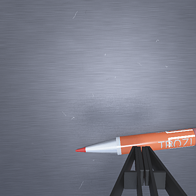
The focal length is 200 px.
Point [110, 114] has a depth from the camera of 0.225 meters.
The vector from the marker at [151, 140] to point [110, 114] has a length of 0.053 meters.
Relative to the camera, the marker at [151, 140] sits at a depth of 0.204 meters.
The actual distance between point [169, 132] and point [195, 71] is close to 0.076 meters.
